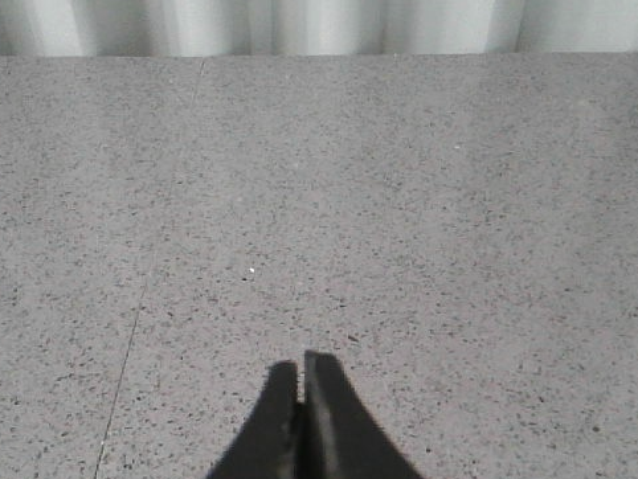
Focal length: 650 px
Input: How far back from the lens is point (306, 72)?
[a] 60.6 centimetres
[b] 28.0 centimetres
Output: [a]
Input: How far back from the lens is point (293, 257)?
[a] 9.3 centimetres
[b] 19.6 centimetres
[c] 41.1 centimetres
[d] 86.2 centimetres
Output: [c]
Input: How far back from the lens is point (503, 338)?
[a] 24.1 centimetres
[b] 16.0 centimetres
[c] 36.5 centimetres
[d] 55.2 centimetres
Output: [c]
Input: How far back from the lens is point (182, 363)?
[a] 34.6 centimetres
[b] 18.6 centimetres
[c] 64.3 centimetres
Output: [a]
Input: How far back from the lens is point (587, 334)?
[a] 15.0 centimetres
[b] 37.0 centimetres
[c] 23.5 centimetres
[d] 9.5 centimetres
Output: [b]
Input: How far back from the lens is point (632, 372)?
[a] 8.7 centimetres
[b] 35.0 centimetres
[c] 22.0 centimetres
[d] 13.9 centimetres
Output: [b]
